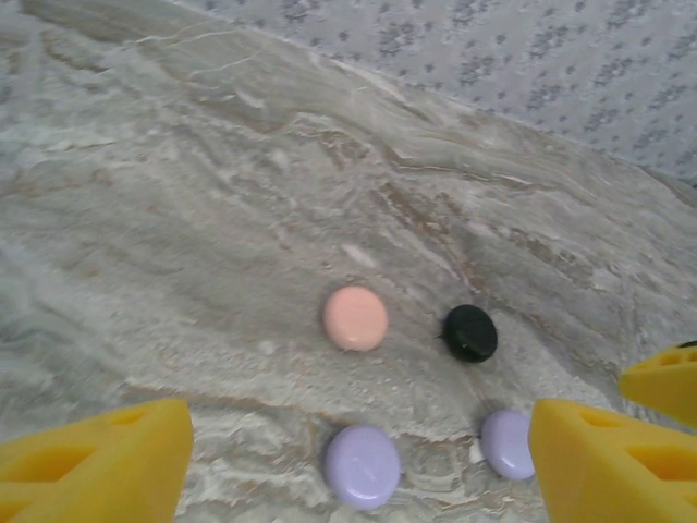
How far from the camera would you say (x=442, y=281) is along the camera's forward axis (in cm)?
38.8

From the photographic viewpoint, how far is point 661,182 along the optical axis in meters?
0.693

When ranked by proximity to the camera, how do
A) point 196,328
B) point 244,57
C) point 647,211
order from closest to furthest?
point 196,328, point 244,57, point 647,211

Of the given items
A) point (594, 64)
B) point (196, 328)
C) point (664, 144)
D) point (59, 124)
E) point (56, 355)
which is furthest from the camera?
point (664, 144)

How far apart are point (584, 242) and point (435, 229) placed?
0.739 ft

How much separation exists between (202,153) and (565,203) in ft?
1.444

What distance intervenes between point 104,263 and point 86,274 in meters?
0.012

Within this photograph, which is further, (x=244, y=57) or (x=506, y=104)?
(x=506, y=104)

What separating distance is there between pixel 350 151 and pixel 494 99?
0.900 feet

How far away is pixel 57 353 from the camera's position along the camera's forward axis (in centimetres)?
23.9

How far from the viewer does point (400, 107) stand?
1.595ft

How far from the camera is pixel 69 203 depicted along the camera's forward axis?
281 mm

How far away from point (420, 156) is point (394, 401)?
0.870 ft

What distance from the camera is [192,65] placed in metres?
0.386

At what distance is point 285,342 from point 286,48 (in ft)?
1.065

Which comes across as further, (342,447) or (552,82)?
(552,82)

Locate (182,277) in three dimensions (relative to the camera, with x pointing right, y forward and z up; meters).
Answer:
(-0.111, 0.290, -0.011)

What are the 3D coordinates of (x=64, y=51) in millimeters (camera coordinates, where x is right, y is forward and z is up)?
(-224, 336, 167)

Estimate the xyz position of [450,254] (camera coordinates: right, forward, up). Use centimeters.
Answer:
(9.9, 40.8, 0.7)

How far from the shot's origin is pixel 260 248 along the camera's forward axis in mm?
326

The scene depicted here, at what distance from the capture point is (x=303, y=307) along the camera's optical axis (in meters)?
0.317

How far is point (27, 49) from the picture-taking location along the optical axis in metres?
0.323

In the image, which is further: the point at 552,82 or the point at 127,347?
the point at 552,82
